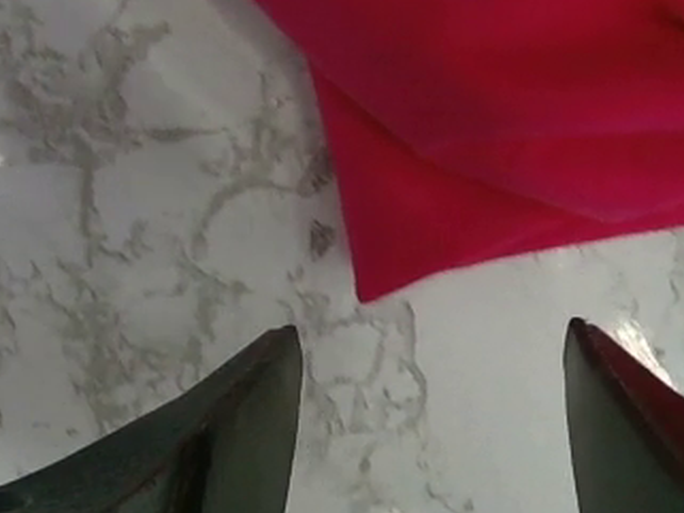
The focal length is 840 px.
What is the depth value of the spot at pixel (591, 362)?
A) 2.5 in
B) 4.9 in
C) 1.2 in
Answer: B
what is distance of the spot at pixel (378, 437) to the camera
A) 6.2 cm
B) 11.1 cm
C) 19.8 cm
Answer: C
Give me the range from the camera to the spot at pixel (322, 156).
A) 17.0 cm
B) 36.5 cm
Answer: A
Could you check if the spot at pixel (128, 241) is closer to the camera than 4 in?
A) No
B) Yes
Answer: A
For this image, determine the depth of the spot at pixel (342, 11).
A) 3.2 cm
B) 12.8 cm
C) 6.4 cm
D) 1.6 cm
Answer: B
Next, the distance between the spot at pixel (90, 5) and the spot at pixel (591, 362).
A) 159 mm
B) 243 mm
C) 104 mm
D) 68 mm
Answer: C
